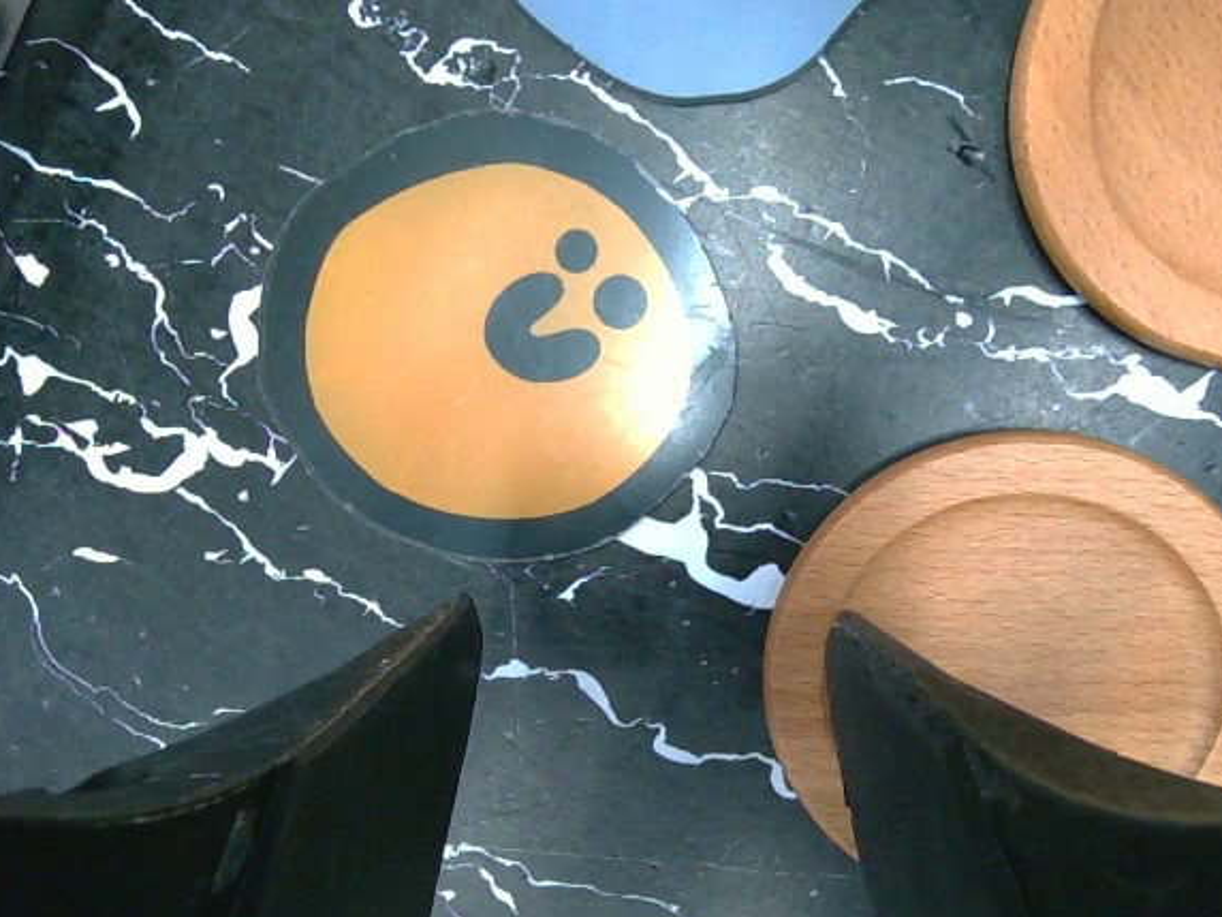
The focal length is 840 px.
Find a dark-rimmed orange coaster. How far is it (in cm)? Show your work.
Pixel: (498, 347)
Opposite edges: (372, 154), (621, 528)
Apparent size = √((621 - 372)² + (528 - 154)²) = 449 px
Physical size ≈ 8.4 cm
Distance from the camera = focal length · physical size / apparent size = 840 · 8.4 / 449 = 15.7 cm
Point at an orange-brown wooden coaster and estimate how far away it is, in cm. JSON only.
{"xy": [1064, 576], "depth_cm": 14.6}
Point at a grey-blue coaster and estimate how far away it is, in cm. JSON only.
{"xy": [688, 52], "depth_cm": 14.4}
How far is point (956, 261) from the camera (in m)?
0.15
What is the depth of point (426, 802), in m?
0.12
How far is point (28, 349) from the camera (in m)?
0.17
